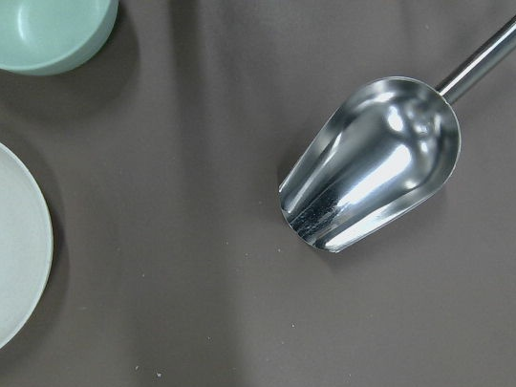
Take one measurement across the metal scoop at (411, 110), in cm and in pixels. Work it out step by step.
Real size ≈ 8.4 cm
Endpoints: (379, 78), (457, 157)
Size in pixels = √((457 − 379)² + (157 − 78)²) = 111 px
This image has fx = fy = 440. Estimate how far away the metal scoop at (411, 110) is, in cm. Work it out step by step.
Distance = focal length × real size / size in pixels = 440 × 8.4 / 111 = 33.3 cm
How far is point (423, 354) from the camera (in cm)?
36.3
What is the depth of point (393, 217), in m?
0.342
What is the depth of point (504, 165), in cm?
36.7
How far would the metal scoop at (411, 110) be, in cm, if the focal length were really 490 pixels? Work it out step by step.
Distance = focal length × real size / size in pixels = 490 × 8.4 / 111 = 37.1 cm
